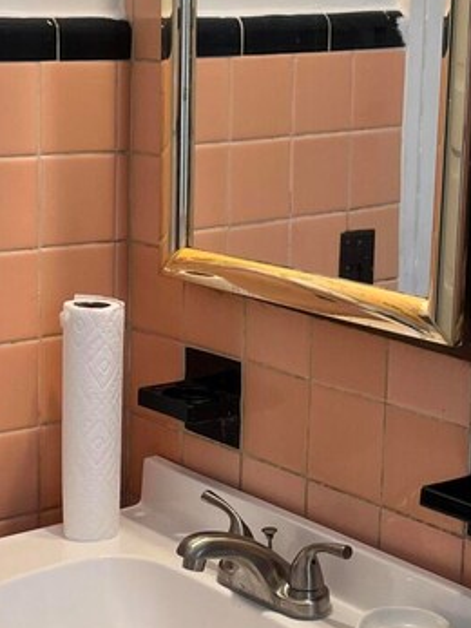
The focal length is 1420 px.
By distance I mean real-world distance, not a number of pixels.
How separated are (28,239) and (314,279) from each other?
1.27 feet

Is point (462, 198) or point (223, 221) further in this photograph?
point (223, 221)

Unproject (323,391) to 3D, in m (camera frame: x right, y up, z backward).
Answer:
(0.09, -0.08, -1.50)

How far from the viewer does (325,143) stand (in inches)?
56.8

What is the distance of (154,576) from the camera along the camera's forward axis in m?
1.56

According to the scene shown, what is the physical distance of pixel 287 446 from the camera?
61.3 inches

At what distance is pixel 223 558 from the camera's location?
4.78 feet

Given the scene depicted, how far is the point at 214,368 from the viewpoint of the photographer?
1638 millimetres

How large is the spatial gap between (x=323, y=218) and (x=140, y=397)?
0.35 metres

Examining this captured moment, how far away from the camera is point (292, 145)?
4.87 feet

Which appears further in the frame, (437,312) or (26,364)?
(26,364)

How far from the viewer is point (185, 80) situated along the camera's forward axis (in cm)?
159

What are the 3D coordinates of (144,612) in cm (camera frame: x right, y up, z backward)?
(-10, -33, -156)

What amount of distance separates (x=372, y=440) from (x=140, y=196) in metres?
0.46

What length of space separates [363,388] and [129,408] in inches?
17.0

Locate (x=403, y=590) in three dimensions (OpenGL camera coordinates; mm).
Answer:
(164, -272, -1405)

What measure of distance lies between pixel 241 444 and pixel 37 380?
0.89 feet

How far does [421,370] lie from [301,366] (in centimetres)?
17

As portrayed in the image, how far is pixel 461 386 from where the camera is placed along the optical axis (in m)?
1.35

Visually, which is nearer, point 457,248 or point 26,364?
point 457,248

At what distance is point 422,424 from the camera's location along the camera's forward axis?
4.58 feet
